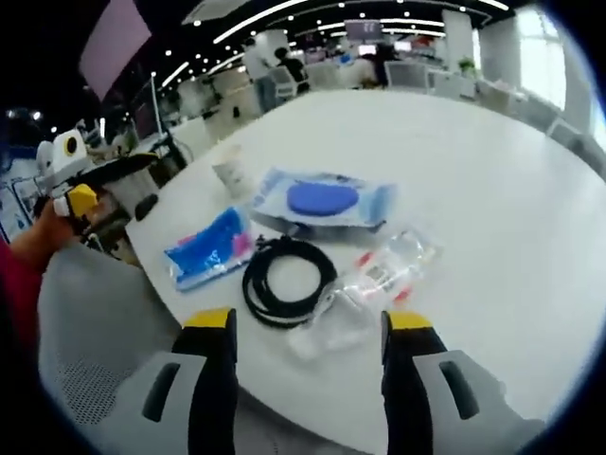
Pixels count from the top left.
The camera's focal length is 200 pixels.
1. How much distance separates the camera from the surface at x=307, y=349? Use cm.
16.5
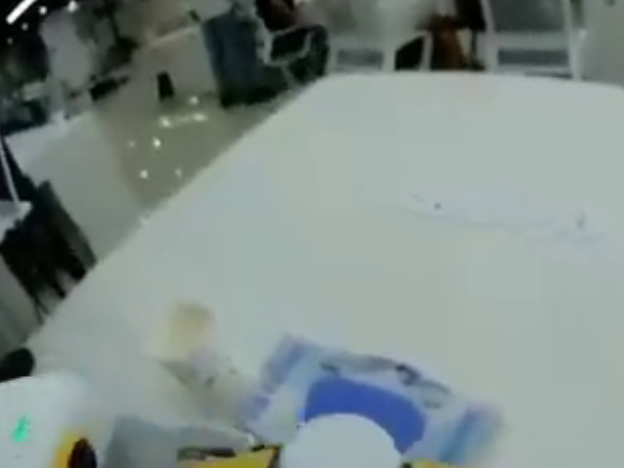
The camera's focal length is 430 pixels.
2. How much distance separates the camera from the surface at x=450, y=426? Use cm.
31.1
